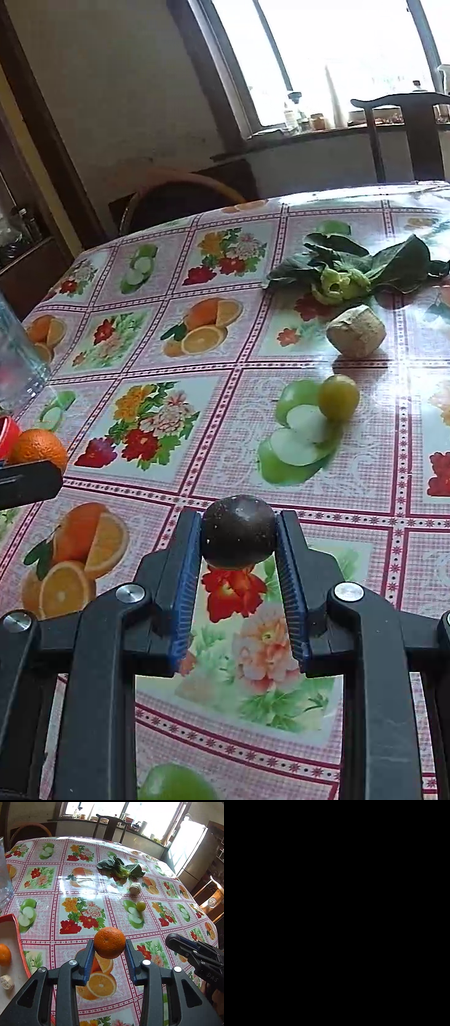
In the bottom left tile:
Distance of pixel (41,841) relative to pixel (81,967)? I need it in metres. Digits only.
0.431
In this picture, how far from the camera is pixel (81,967)? I need it in metres. Digits only.
0.073
Please report the distance between the lens and pixel (60,984). I need it in metres. Digits only.
0.052
How far does pixel (168,860) lie from the point of view of this shot? I need it in metres. Digits only.
1.420
depth of pixel (41,841)
I need it in metres. Digits only.
0.259
Please report the distance between the lens and pixel (109,888). I need it in metres. Digits only.
0.288
